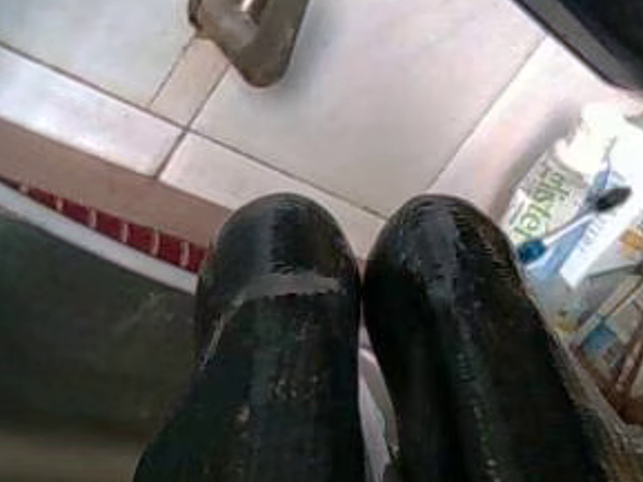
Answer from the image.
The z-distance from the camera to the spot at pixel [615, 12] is 55.9 centimetres.
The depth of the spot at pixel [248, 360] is 7.2 centimetres.
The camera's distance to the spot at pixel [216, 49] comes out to 49.9 centimetres.
